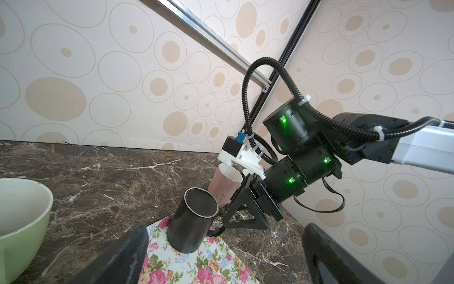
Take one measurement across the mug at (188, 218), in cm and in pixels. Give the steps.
Real size ≈ 7.5 cm
Endpoints: (175, 211), (208, 230)
Size in pixels = sqrt((208 - 175)^2 + (230 - 211)^2) = 38 px
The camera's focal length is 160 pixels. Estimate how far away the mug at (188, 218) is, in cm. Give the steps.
Depth = focal length * real size / size in pixels = 160 * 7.5 / 38 = 31.6 cm
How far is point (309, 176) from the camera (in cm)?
24.6
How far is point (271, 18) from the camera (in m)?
0.675
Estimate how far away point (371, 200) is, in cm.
58.1
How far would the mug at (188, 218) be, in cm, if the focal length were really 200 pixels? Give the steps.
Depth = focal length * real size / size in pixels = 200 * 7.5 / 38 = 39.5 cm
